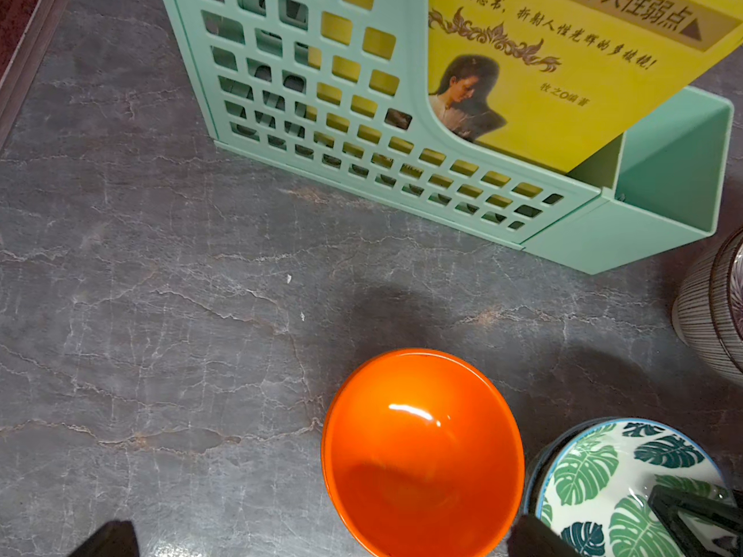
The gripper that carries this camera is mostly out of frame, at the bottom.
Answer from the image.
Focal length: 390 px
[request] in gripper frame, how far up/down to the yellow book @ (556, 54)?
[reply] Up 0.108 meters
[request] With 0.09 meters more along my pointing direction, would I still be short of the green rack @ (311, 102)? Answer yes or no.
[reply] Yes
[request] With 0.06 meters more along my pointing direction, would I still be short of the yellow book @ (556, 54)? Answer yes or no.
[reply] Yes
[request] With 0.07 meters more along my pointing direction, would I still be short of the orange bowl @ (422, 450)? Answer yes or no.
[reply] Yes
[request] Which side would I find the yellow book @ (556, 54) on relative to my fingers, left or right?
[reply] right
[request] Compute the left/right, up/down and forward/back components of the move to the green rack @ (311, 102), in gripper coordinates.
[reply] Left 0.006 meters, up 0.090 meters, forward 0.194 meters
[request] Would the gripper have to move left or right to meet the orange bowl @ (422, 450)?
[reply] right
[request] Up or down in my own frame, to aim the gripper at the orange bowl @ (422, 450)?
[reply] Down
